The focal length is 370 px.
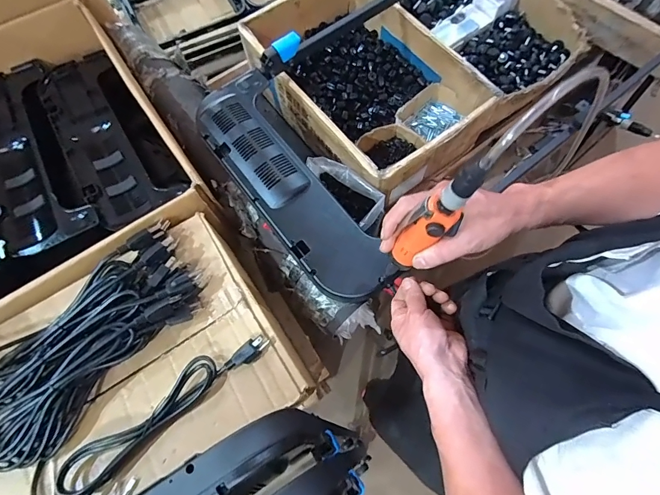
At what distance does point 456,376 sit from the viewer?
1.474ft

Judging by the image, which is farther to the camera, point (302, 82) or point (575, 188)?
point (302, 82)

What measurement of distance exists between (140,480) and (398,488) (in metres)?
1.10

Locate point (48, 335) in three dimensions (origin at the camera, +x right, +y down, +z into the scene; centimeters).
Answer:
(-38.6, 12.0, 51.7)

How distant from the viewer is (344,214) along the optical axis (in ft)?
2.02

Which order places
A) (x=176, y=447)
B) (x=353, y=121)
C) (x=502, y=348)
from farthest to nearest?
(x=353, y=121) → (x=176, y=447) → (x=502, y=348)

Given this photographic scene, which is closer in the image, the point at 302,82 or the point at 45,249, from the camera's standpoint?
the point at 45,249

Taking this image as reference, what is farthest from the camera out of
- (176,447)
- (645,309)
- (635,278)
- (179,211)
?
(179,211)

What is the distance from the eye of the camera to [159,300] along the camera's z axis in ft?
1.75

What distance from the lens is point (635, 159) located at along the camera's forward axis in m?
0.41

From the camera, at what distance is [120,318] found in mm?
526

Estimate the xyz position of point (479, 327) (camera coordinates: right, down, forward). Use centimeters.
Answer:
(18.3, 9.8, 46.0)

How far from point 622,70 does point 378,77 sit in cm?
68.1

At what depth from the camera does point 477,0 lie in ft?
3.17

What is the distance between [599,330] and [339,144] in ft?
1.84

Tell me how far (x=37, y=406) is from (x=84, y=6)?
794 millimetres

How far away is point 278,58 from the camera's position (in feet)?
2.38

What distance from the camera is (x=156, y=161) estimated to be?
0.88m

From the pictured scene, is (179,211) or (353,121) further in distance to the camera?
(353,121)

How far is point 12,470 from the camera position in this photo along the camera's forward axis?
504 mm

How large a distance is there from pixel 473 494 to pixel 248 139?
595 millimetres

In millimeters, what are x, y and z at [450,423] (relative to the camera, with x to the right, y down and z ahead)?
(136, 197, 425)

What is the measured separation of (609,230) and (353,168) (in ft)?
1.54
